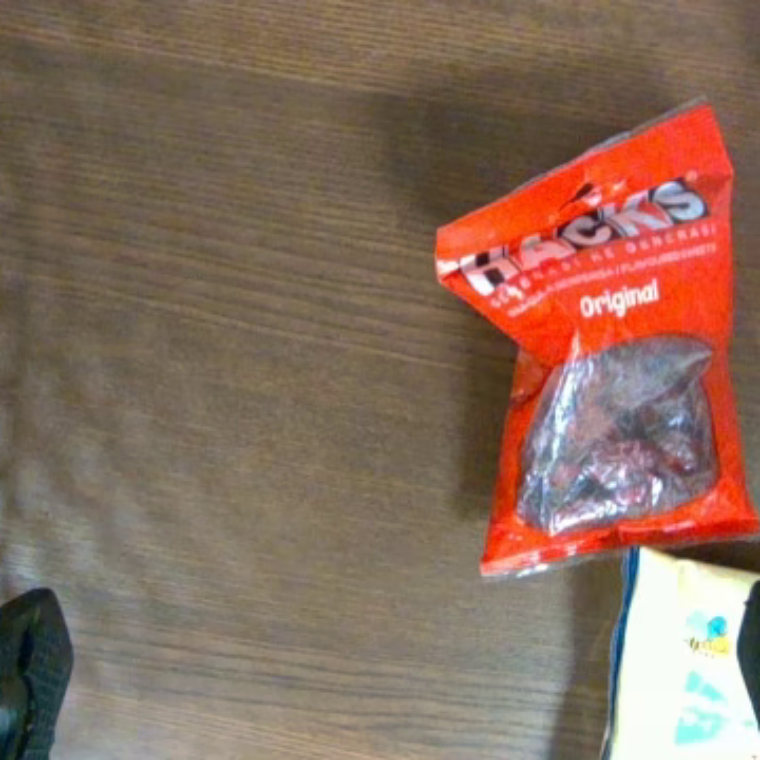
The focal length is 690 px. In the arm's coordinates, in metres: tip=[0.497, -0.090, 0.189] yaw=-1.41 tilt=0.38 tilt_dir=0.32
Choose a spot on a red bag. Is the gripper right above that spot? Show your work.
Red bag: pixel (587, 262)
Going straight down, the gripper lands at: (435, 424)
Offset right in the picture ≈ 0.051 m
Offset up in the picture ≈ 0.063 m
Picture right, in the arm's axes = (cos(yaw), sin(yaw)) = (cos(-1.41), sin(-1.41)) = (0.160, -0.987)
Picture up, in the arm's axes = (-sin(yaw), cos(yaw)) = (0.987, 0.160)
Move = offset right × picture right + offset up × picture up = 0.051 × (0.160, -0.987) + 0.063 × (0.987, 0.160) = (0.070, -0.040) m
New position = tip + move = (0.497, -0.090) + (0.070, -0.040) = (0.567, -0.130) m
Distance to move = √(0.070² + (-0.040)²) = 0.081 m
Lined up (within 0.02 m)? 0.081 ≥ 0.02, so no
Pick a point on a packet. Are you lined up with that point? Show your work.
Packet: pixel (682, 710)
Going straight down, the gripper lands at: (435, 424)
Offset right in the picture ≈ 0.097 m
Offset up in the picture ≈ -0.104 m
Picture right, in the arm's axes = (cos(yaw), sin(yaw)) = (cos(-1.41), sin(-1.41)) = (0.160, -0.987)
Picture up, in the arm's axes = (-sin(yaw), cos(yaw)) = (0.987, 0.160)
Move = offset right × picture right + offset up × picture up = 0.097 × (0.160, -0.987) + (-0.104) × (0.987, 0.160) = (-0.087, -0.112) m
New position = tip + move = (0.497, -0.090) + (-0.087, -0.112) = (0.410, -0.202) m
Distance to move = √((-0.087)² + (-0.112)²) = 0.142 m
Lined up (within 0.02 m)? 0.142 ≥ 0.02, so no
